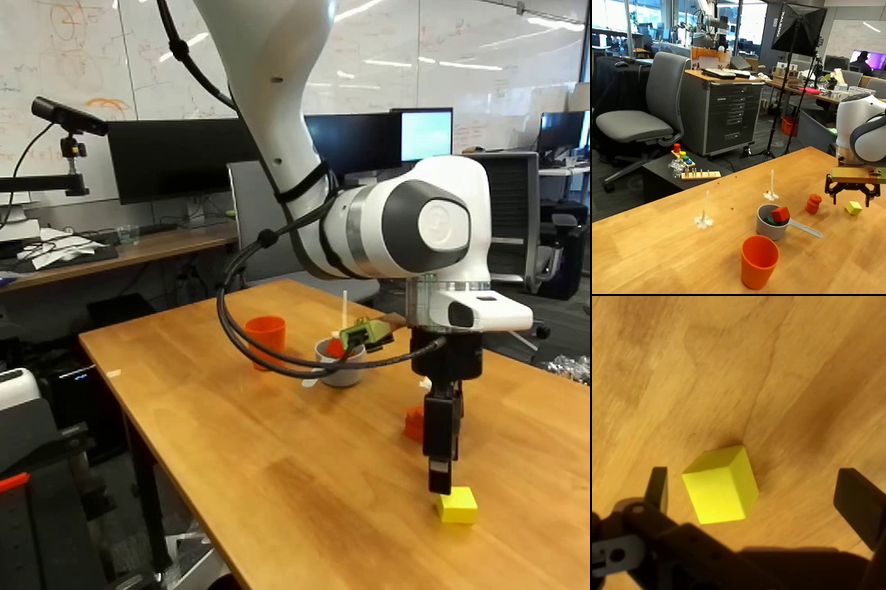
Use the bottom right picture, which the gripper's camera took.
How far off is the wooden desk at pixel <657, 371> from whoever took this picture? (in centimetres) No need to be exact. 18cm
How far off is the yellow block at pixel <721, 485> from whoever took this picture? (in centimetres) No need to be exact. 17cm
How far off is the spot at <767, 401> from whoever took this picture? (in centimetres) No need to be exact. 18cm
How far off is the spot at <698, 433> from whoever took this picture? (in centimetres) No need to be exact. 19cm
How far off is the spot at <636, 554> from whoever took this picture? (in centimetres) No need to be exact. 11cm
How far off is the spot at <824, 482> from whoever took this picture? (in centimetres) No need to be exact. 19cm
